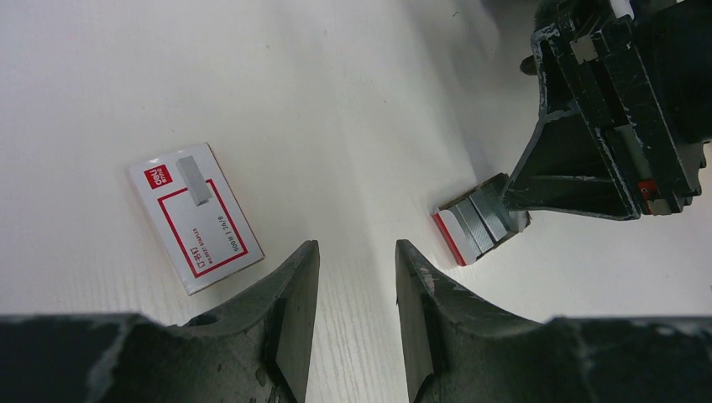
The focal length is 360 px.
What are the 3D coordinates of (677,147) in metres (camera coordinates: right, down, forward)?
(0.122, -0.021, 0.139)

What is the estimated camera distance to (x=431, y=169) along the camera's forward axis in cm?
25.0

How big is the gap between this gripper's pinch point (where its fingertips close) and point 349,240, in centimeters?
6.5

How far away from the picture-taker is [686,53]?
0.13 meters

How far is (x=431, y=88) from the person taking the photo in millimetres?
270

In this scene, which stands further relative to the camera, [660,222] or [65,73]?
[660,222]

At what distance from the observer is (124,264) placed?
17.0 centimetres

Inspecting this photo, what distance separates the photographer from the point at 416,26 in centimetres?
28.2

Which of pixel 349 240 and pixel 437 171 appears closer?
pixel 349 240

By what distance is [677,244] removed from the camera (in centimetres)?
32.8

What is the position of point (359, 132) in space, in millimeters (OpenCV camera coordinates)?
(-1, -46, 237)

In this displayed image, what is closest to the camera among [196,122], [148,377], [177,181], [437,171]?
[148,377]

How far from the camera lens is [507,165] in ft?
0.91

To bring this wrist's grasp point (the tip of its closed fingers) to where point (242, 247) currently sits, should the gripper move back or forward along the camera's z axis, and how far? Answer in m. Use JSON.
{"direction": "forward", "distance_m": 0.031}

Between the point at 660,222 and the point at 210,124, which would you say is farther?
the point at 660,222

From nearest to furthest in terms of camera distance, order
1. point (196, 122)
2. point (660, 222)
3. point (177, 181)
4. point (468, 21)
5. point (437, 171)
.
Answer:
point (177, 181) < point (196, 122) < point (437, 171) < point (468, 21) < point (660, 222)

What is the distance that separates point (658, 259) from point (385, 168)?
0.26 meters

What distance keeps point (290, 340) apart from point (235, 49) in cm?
19.6

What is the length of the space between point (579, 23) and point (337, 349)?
186 mm

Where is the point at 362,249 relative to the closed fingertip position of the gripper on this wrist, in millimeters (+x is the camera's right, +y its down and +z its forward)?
(2, 9, 66)

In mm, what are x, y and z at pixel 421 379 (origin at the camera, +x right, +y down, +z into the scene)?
(14, 42, 86)

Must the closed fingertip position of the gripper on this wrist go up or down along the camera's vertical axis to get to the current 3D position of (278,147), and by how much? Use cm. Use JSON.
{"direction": "up", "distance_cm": 5.1}

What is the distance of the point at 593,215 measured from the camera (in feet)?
0.62

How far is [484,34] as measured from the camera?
0.31 m

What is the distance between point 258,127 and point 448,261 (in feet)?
0.47

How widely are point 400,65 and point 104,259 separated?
0.22 meters

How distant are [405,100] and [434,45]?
2.46 inches
